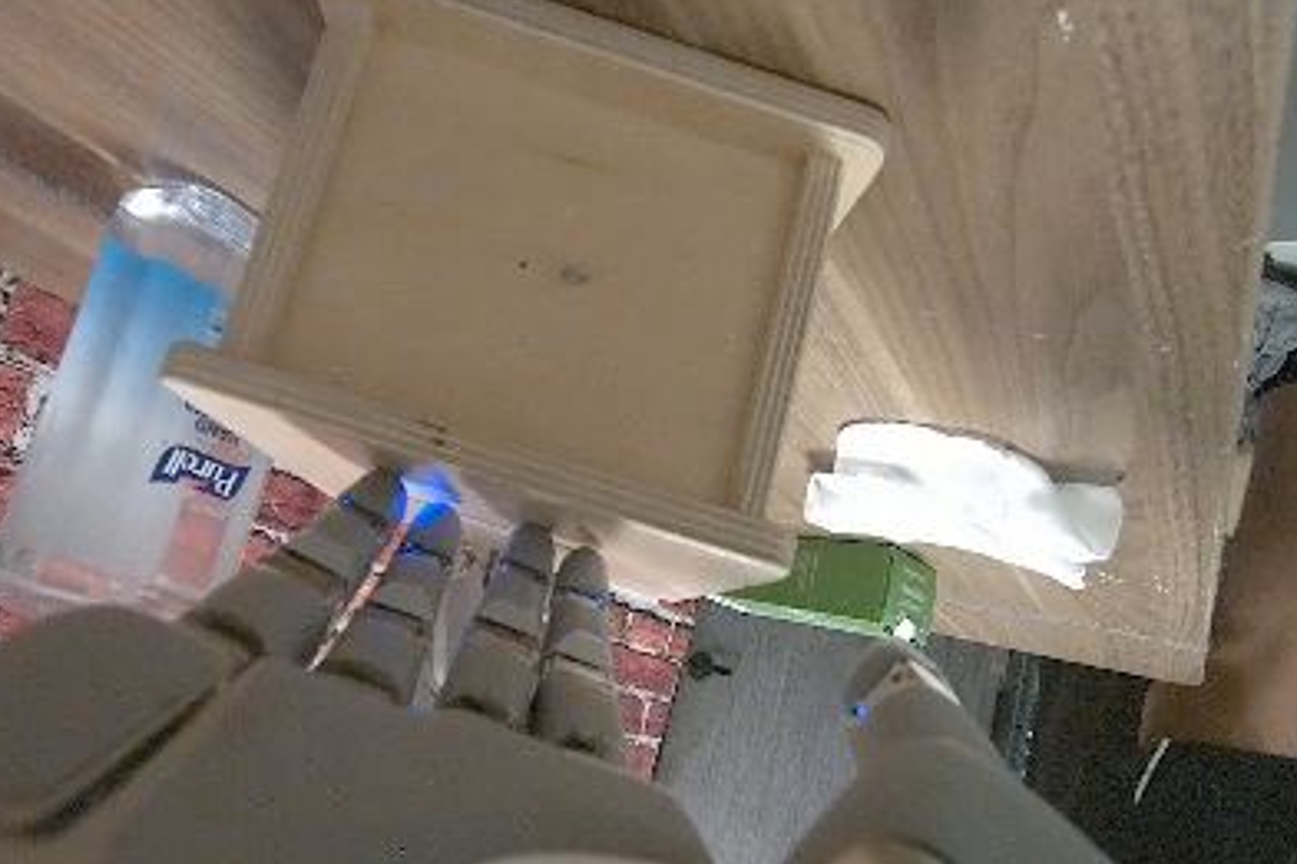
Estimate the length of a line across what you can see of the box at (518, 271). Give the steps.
Physical span ≈ 11.1 cm
Endpoints: (277, 191), (795, 364)
Span in the image = sqrt((795 - 277)^2 + (364 - 191)^2) = 546 px
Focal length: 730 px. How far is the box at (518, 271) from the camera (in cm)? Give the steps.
Depth = focal length * physical span / span in the image = 730 * 11.1 / 546 = 14.8 cm
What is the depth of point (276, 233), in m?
0.147
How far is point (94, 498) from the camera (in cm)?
30.1
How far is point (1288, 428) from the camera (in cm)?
93.1
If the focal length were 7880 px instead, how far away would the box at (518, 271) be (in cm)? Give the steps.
Depth = focal length * physical span / span in the image = 7880 * 11.1 / 546 = 160.2 cm
